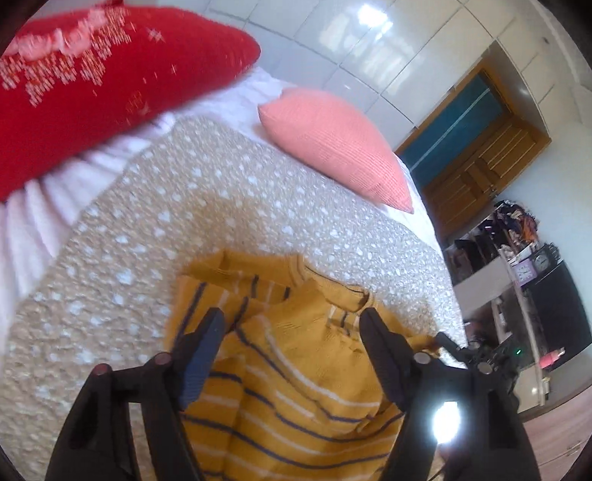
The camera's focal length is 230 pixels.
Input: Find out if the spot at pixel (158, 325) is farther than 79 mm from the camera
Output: yes
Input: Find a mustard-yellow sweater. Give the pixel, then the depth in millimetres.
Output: (295, 374), 201 mm
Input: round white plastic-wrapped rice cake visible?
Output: no
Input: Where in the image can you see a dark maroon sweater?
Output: no dark maroon sweater in this image
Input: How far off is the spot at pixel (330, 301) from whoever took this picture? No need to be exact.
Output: 300 mm
